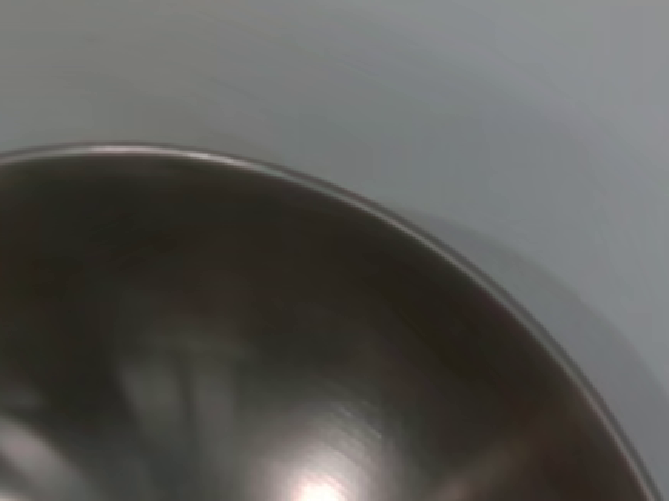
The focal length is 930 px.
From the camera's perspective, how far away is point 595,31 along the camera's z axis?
26.7 cm

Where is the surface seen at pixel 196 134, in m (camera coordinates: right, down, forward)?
(-0.042, -0.035, 0.288)

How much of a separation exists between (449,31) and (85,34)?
0.114 meters

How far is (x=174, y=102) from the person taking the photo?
11.53 inches

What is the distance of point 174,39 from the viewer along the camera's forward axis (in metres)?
0.299

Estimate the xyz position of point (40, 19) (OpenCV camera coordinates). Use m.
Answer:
(-0.092, -0.073, 0.305)

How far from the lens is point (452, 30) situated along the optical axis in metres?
0.278

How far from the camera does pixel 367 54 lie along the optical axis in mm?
286

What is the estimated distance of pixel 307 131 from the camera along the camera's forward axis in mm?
284

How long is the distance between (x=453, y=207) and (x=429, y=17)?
60 millimetres

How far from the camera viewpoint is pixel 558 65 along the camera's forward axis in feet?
0.878

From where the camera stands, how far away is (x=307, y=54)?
0.956 feet

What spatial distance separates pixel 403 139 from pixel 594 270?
0.067 meters

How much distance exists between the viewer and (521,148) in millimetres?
265

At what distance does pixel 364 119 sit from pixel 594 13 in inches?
2.87

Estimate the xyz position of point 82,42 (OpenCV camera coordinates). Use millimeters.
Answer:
(-78, -65, 302)

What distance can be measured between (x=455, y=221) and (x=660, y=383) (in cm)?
7.1

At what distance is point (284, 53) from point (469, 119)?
63 millimetres
